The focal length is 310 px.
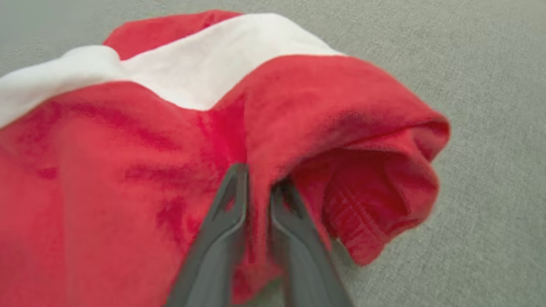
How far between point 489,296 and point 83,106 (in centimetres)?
20.5

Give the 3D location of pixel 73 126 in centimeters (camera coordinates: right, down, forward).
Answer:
(-7.9, -1.1, 11.7)

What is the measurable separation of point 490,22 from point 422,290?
1.011 ft

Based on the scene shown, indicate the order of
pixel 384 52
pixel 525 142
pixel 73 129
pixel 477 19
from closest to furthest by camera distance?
pixel 73 129, pixel 525 142, pixel 384 52, pixel 477 19

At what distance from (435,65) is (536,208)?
0.434 ft

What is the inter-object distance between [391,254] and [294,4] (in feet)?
0.869

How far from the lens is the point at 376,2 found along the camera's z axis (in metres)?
0.339

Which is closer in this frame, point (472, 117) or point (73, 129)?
point (73, 129)

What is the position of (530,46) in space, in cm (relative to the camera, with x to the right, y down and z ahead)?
(24.4, -10.1, 30.6)

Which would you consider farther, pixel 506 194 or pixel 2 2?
pixel 2 2

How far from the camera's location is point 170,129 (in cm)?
11.9

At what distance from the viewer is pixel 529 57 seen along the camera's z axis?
11.54 inches

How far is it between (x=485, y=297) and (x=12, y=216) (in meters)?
0.216

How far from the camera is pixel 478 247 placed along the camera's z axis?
17.1 centimetres

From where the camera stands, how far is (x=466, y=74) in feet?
0.867

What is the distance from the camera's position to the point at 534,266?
0.171 m

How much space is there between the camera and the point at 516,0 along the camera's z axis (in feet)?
1.254

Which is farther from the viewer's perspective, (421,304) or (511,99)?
(511,99)

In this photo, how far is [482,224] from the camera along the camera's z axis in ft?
0.591

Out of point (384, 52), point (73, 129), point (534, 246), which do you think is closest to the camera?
point (73, 129)

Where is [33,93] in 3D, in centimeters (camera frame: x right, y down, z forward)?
(-9.7, -2.4, 11.7)

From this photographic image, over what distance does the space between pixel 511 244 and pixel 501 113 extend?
0.107m

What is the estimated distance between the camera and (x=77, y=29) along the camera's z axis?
0.280 metres
